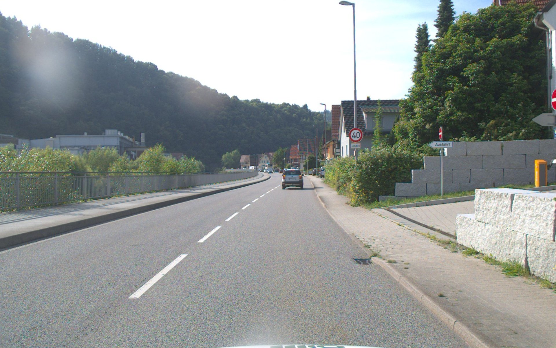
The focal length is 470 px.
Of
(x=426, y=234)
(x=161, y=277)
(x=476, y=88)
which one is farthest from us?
(x=476, y=88)

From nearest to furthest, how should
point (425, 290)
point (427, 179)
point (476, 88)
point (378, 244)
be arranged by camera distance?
point (425, 290) < point (378, 244) < point (427, 179) < point (476, 88)

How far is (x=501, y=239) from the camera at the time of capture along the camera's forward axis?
714 centimetres

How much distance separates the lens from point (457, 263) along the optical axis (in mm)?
7270

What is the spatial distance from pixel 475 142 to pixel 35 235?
15146mm

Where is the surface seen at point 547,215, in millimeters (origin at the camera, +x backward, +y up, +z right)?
(-5950, -536, 3374)

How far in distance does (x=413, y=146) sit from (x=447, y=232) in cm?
866

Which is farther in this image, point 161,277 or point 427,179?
point 427,179

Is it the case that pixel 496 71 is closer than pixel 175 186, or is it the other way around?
pixel 496 71

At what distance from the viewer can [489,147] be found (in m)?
17.9

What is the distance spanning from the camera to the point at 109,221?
14.3 metres

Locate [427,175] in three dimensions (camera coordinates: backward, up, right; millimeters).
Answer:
(-18233, -138, 5654)

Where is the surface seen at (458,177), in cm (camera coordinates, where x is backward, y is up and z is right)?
(-1806, -21, 679)

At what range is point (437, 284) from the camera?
19.7 feet

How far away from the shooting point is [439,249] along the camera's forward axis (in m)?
8.64

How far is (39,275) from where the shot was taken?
687 cm

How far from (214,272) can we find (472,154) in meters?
13.9

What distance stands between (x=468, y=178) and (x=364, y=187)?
3986mm

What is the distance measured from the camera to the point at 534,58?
1974 centimetres

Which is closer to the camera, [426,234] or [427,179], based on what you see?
[426,234]

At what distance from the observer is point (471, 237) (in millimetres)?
8293

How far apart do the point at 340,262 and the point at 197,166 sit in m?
31.3

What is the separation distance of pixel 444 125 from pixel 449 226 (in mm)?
9898
